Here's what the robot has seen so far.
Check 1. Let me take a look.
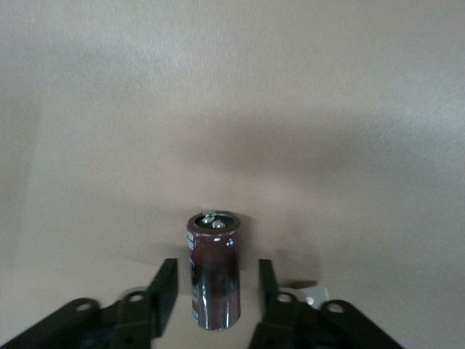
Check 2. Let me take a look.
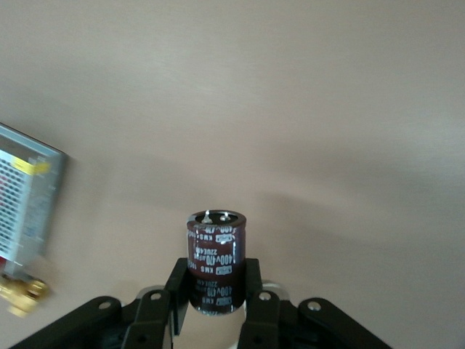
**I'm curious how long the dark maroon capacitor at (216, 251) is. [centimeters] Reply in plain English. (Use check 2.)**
Measured end to end, the dark maroon capacitor at (216, 251) is approximately 5.5 cm.

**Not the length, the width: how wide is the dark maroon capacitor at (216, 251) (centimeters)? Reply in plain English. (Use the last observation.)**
In reality, the dark maroon capacitor at (216, 251) is 3.0 cm wide.

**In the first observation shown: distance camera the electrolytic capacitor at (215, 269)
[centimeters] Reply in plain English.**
From where the picture was taken, the electrolytic capacitor at (215, 269) is about 14.7 cm away.

